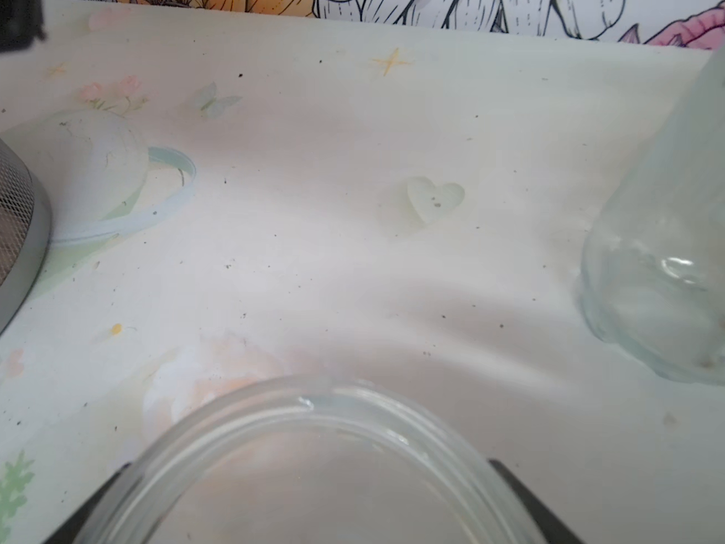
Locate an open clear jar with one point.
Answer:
(305, 438)

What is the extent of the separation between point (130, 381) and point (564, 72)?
1.105ft

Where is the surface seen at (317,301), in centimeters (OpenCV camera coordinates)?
(-2.5, 1.5, 19.9)

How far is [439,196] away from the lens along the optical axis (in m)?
0.233

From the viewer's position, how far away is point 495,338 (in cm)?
18.8

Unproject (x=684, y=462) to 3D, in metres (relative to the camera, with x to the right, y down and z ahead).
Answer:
(0.122, 0.068, 0.163)

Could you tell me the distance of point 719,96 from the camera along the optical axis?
0.348ft

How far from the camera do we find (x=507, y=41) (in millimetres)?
307

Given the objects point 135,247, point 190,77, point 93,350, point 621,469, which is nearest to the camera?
point 621,469

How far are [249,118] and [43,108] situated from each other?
0.670ft

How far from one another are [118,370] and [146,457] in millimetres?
50

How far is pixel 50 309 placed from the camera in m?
0.199

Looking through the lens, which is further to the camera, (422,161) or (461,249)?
(422,161)

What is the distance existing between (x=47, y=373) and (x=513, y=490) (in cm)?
22.3

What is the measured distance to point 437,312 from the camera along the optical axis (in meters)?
0.195

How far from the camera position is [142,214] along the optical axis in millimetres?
232

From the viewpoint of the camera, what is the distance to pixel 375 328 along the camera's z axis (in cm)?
19.1

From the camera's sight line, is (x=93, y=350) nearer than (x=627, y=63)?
Yes
